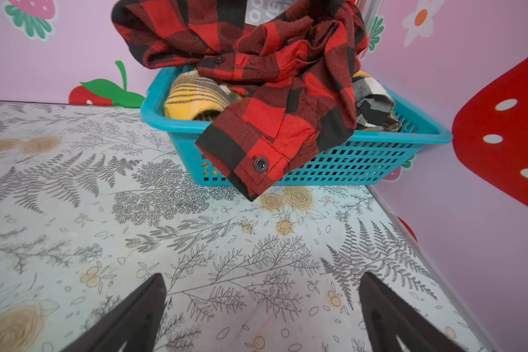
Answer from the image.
<question>is the blue basket at (356, 163) to the right of the robot's gripper?
A) Yes
B) No</question>
<answer>A</answer>
<question>The spot occupied by the shirt at (290, 63) is where the blue basket at (356, 163) needs to end up; what move in the camera's left/right, up/down and forward/back directions gets it there?
A) left 9.5 cm, then up 10.1 cm, then back 4.6 cm
B) right 9.5 cm, then down 10.1 cm, then back 4.6 cm
C) right 9.5 cm, then up 10.1 cm, then back 4.6 cm
D) left 9.5 cm, then down 10.1 cm, then back 4.6 cm</question>
<answer>A</answer>
